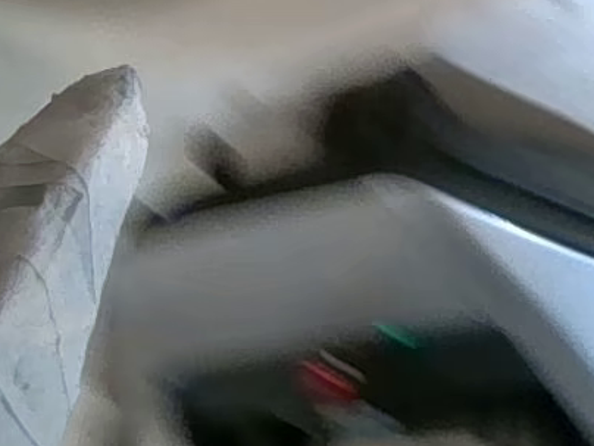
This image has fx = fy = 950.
Out of the spot at pixel [468, 56] and the spot at pixel [485, 156], which one is the farther away? Reply in plain English.
Answer:
The spot at pixel [468, 56] is the more distant one.
the depth at the spot at pixel [468, 52] in mm? Reply in plain English.
Answer:
701 mm, roughly.
What margin of depth does the spot at pixel [534, 52] have over the spot at pixel [465, 275] in mm? Reply in plain English.
Answer:
168 mm.
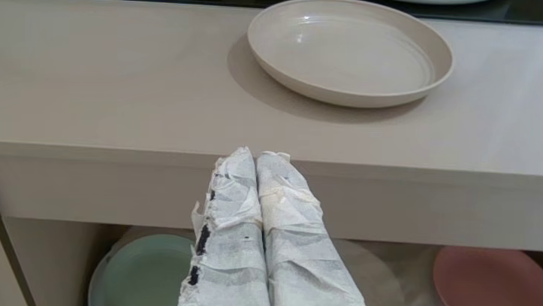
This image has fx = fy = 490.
Out of the spot at pixel [23, 271] and the spot at pixel [84, 236], which one is the farther away? Reply in plain English.
Answer:
The spot at pixel [84, 236] is the more distant one.
the depth at the spot at pixel [362, 125] in mm? Reply in plain English.
Answer:
434 mm, roughly.
